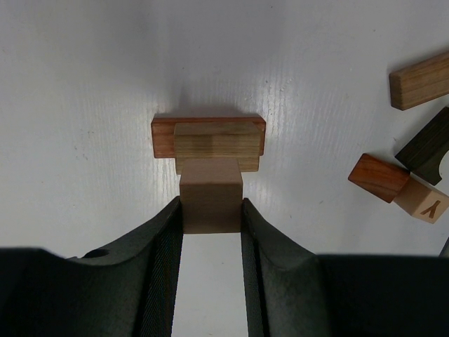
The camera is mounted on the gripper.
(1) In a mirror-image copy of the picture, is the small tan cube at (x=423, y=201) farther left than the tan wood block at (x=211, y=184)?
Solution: yes
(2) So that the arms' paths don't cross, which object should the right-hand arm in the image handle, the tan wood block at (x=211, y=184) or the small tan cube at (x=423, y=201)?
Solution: the small tan cube
